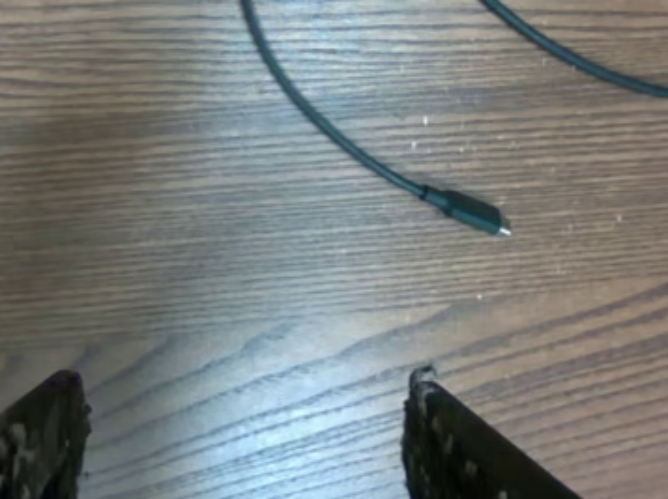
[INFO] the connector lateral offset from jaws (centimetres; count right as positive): 8.7
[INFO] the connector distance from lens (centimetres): 24.8
